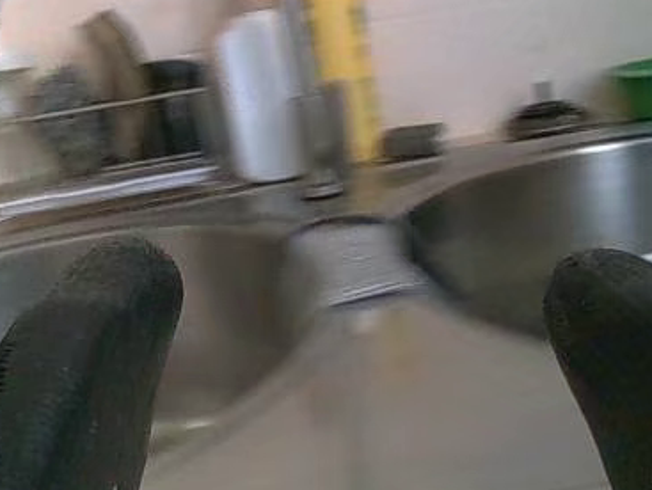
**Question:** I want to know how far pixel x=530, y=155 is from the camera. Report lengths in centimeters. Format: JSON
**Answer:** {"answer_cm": 57.1}

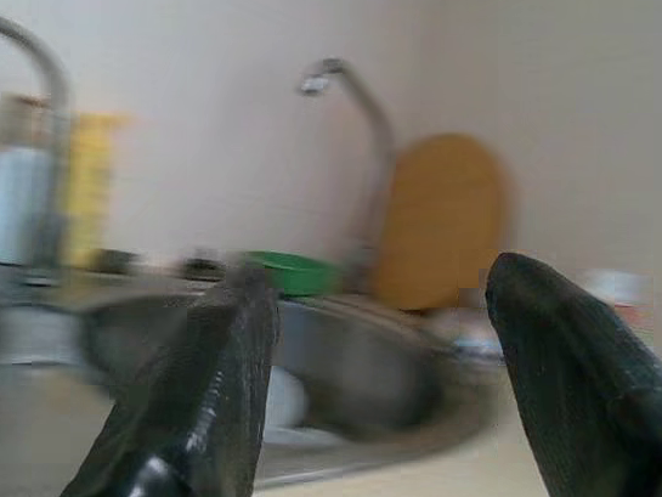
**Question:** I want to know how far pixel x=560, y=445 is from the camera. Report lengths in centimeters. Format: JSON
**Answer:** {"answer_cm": 7.1}

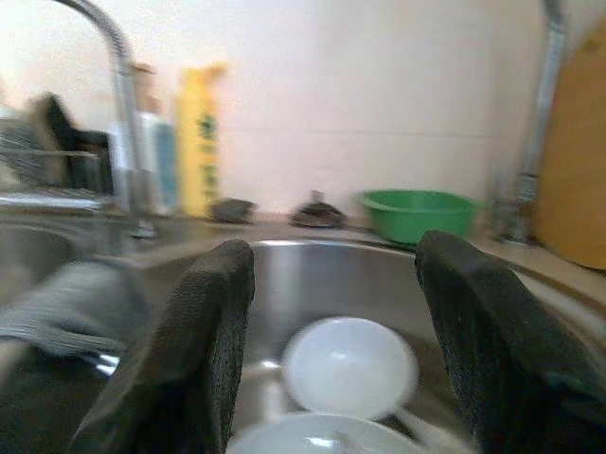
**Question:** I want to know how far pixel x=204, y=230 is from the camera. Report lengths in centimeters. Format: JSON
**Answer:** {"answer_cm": 50.5}

